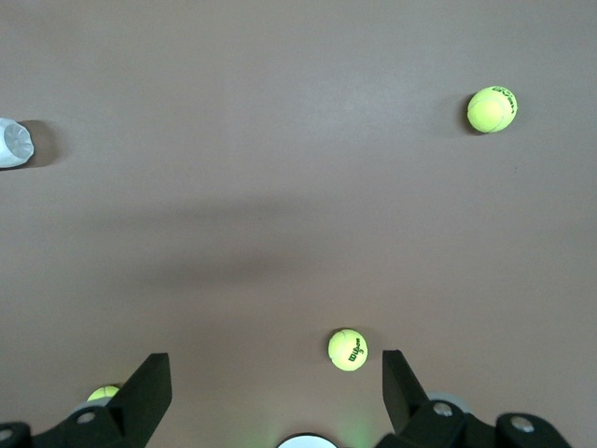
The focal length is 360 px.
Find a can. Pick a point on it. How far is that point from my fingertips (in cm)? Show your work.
Where the fingertips would meet: pixel (277, 357), depth ≈ 16.4 cm
Can: pixel (12, 142), depth ≈ 55.6 cm
Forward = object depth - fingertip depth = 55.6 - 16.4 = 39.2 cm
Right of the fingertips ≈ -43.8 cm
Down from the fingertips ≈ -18.9 cm
Total distance = √(forward² + right² + down²) = √(39.2² + (-43.8)² + (-18.9)²) = 61.7 cm
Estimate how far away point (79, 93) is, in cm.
58.4
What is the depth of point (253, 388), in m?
0.696
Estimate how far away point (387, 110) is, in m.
0.579
